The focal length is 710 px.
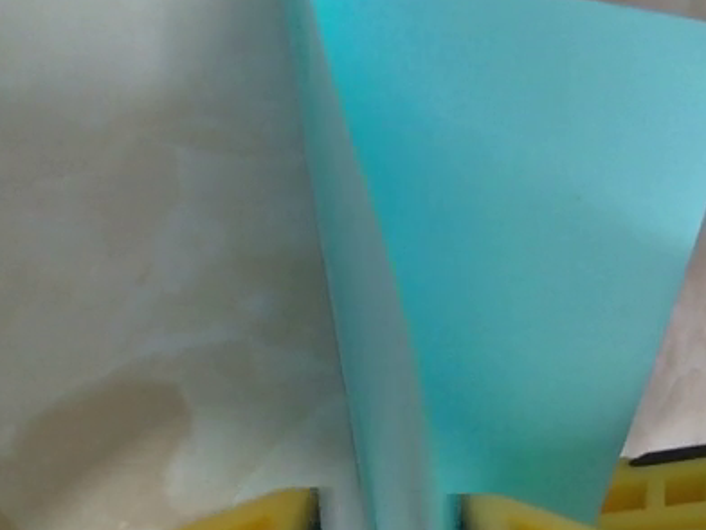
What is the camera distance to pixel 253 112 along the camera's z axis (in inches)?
4.66

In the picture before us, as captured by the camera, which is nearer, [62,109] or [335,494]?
[62,109]

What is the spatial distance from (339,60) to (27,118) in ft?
0.165

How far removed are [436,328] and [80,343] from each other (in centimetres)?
5.6

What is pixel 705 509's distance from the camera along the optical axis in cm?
11.8

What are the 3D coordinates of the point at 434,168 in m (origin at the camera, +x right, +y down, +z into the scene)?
(0.014, -0.016, 0.120)

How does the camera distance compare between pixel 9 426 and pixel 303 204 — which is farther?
pixel 303 204

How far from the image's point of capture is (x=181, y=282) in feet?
0.365

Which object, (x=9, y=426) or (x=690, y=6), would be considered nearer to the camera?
(x=9, y=426)

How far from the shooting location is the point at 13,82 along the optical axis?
96 millimetres

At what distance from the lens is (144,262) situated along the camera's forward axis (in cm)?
10.8

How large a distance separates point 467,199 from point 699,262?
0.131m

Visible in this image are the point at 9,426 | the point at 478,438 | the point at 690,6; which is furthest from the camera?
the point at 690,6

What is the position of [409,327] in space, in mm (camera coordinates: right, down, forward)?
(10, 10, 120)

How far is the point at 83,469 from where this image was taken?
0.103m

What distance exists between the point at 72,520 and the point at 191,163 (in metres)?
0.055

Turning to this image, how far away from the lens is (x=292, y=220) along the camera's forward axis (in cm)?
12.3

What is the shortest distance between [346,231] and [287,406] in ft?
0.105

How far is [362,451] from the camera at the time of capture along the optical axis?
0.132 metres

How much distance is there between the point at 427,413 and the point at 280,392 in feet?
0.084

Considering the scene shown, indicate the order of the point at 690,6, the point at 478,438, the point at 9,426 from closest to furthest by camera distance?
the point at 9,426 → the point at 478,438 → the point at 690,6

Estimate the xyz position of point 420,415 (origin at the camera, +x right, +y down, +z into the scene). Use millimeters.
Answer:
(11, 25, 118)

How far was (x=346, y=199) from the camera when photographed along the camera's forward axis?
4.82 inches
